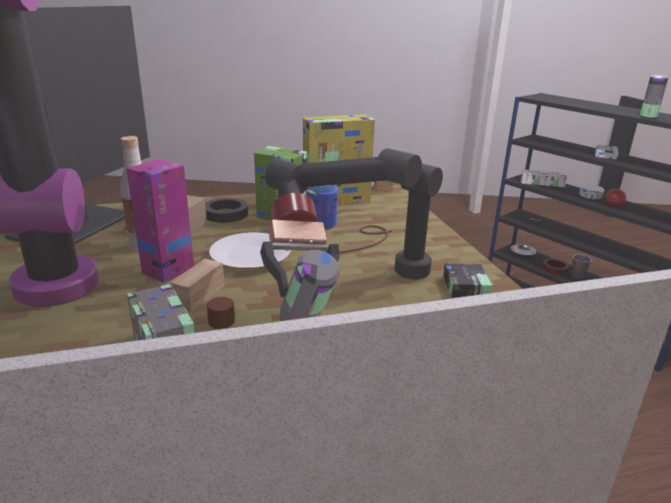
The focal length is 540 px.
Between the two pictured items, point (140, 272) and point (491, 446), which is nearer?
point (491, 446)

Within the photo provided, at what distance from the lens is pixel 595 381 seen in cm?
73.3

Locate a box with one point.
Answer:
(161, 219)

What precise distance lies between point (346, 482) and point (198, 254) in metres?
0.60

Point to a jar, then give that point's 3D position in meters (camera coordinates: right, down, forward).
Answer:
(309,286), at (-0.035, 0.048, 0.746)

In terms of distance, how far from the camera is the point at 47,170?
2.844ft

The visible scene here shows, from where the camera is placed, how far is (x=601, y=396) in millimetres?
751

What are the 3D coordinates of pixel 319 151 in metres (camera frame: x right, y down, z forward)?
(-0.040, -0.243, 1.309)

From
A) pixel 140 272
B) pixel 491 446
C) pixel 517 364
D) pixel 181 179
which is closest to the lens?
pixel 517 364

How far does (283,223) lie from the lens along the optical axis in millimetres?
864

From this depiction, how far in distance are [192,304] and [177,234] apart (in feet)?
0.51

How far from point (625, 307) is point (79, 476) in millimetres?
668

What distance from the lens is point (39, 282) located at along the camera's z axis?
3.044 ft

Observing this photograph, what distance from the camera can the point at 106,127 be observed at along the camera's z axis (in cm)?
127.9

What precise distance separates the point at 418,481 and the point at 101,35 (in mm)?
1133

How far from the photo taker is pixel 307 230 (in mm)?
869

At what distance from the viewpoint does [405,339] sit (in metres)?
0.61

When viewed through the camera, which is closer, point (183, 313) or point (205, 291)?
point (183, 313)

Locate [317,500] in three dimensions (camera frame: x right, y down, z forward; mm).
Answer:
(-23, 314, 681)
